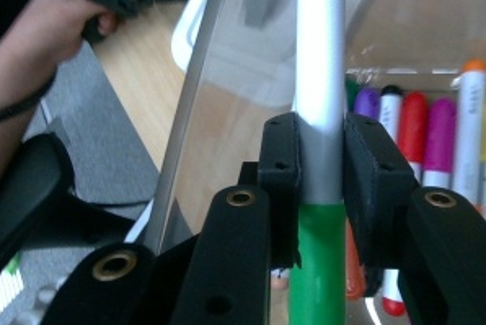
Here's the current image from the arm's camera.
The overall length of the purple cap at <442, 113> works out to 1.8 inches.
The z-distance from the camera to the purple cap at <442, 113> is 8.7 inches.
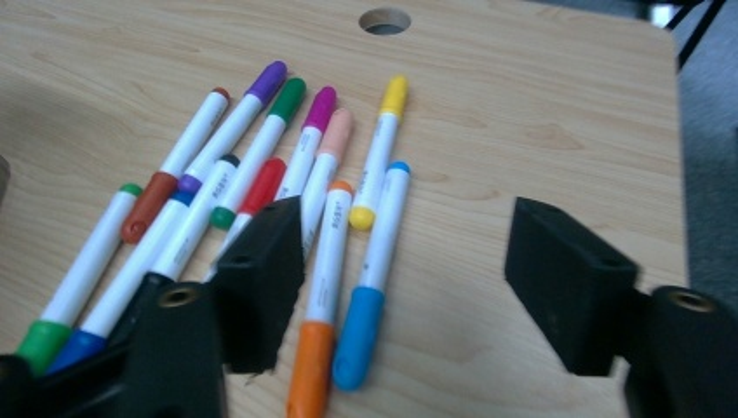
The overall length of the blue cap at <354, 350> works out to 1.9 inches.
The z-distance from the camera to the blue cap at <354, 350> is 6.8 inches.
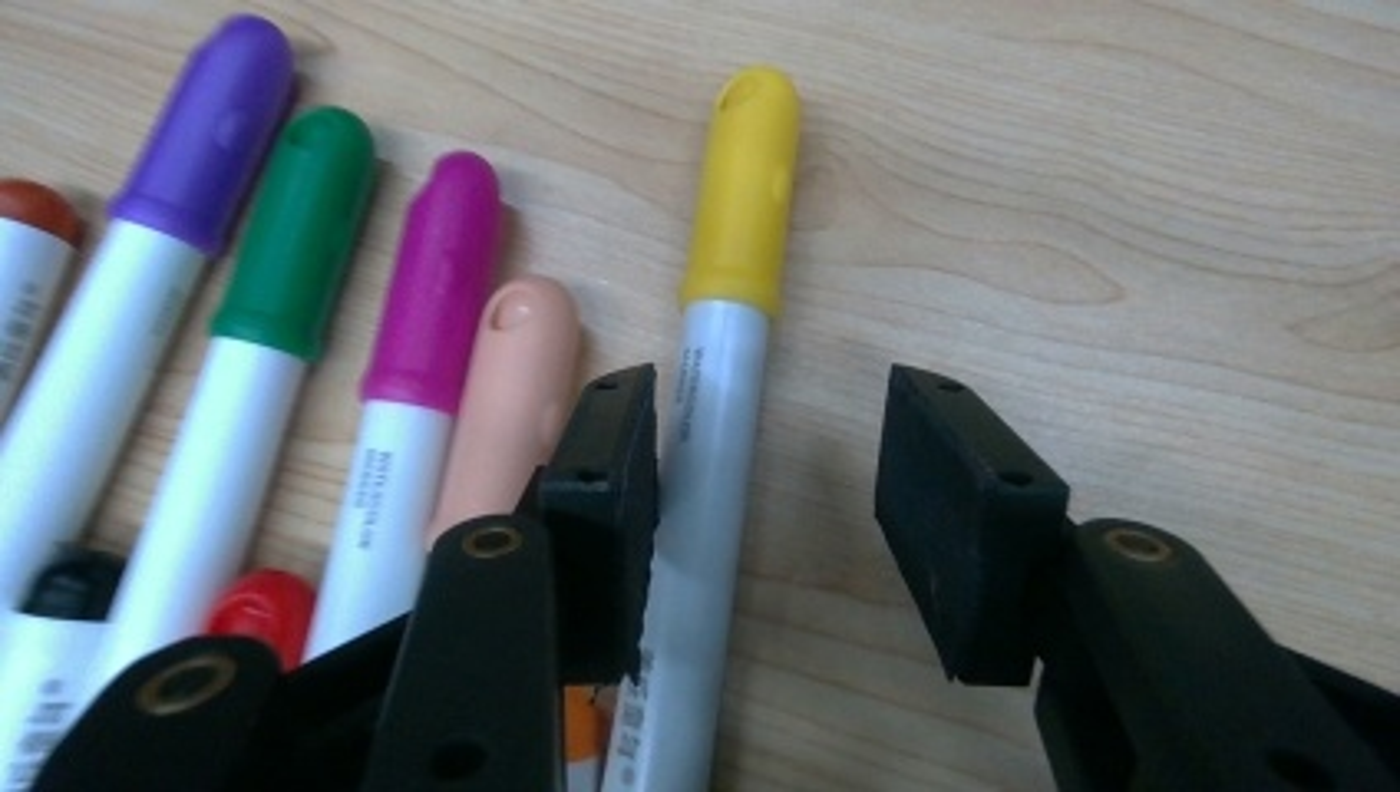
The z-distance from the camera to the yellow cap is 4.7 inches.
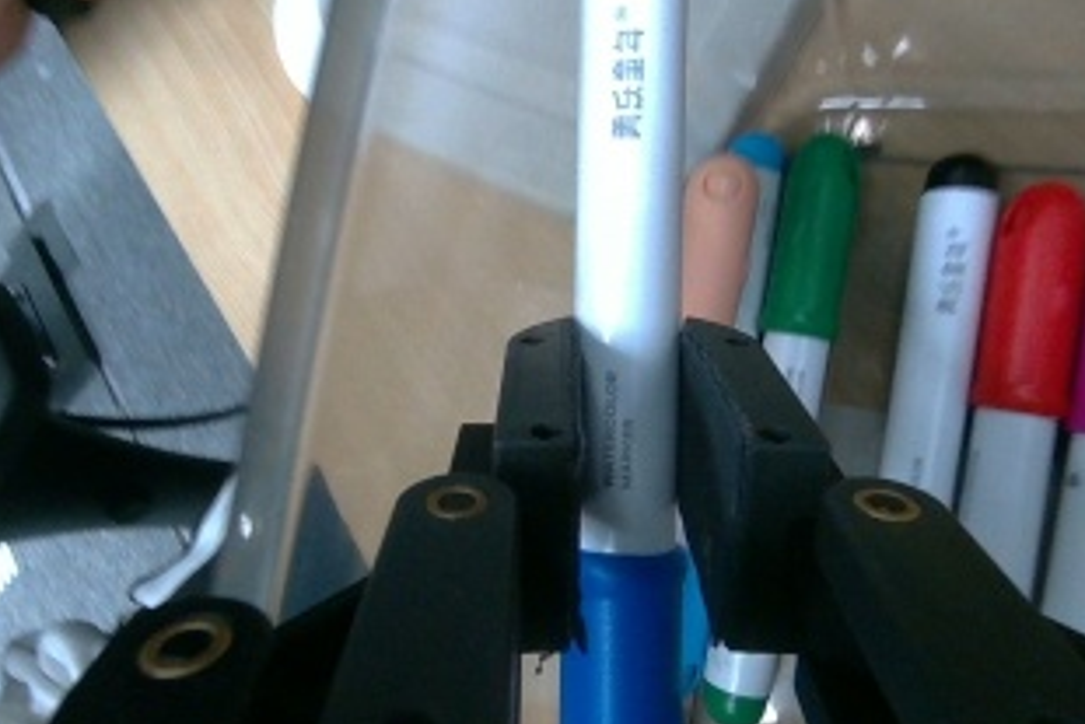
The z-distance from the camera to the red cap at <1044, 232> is 6.0 inches.
